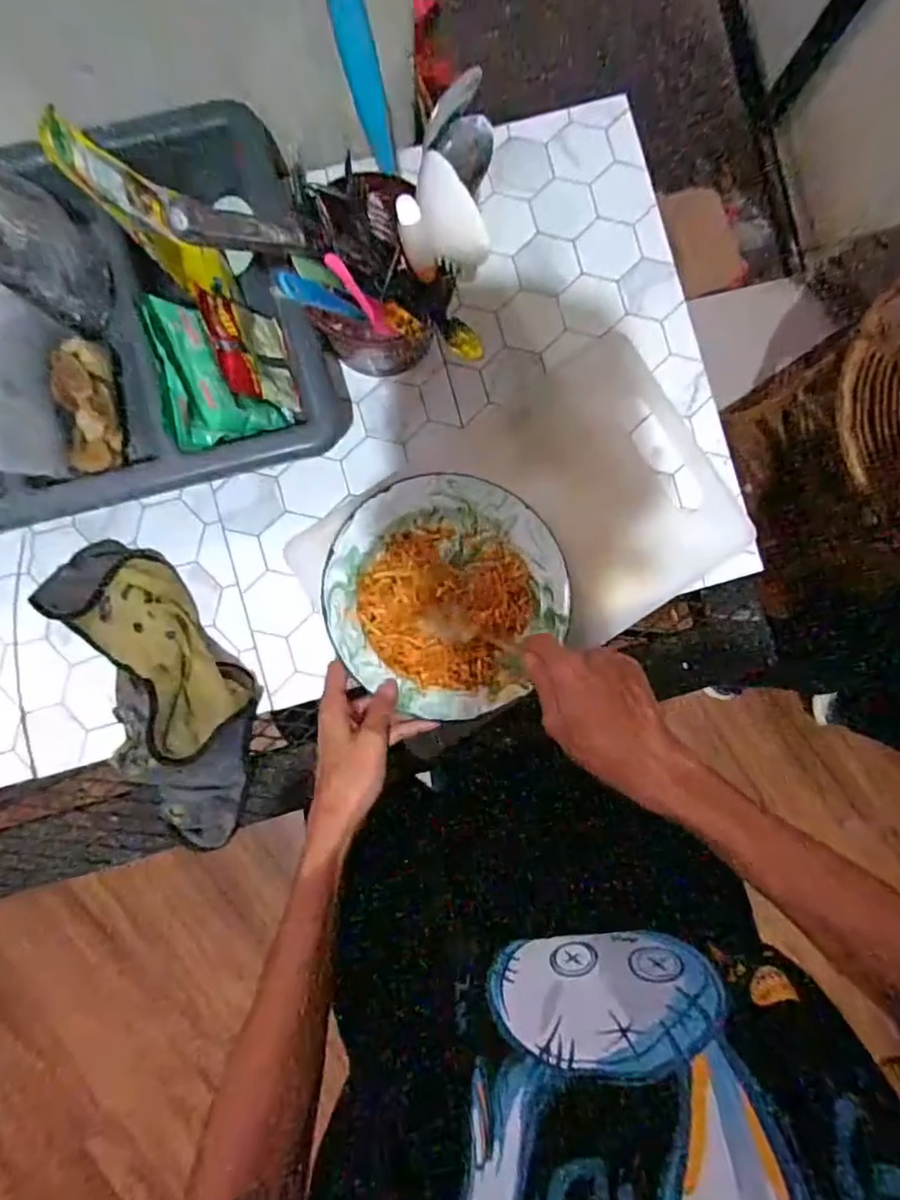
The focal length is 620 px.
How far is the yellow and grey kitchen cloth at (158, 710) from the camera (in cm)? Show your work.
Opposite edges: (44, 580), (232, 837)
True span ≈ 28.4 cm
Apparent span = √((232 − 44)² + (837 − 580)²) = 318 px
Distance from the camera = focal length × true span ÷ apparent span = 620 × 28.4 ÷ 318 = 55.4 cm
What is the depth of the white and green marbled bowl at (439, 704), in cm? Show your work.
Opposite edges: (319, 597), (571, 597)
True span ≈ 22.3 cm
Apparent span = 571 − 319 = 252 px
Distance from the camera = focal length × true span ÷ apparent span = 620 × 22.3 ÷ 252 = 54.9 cm
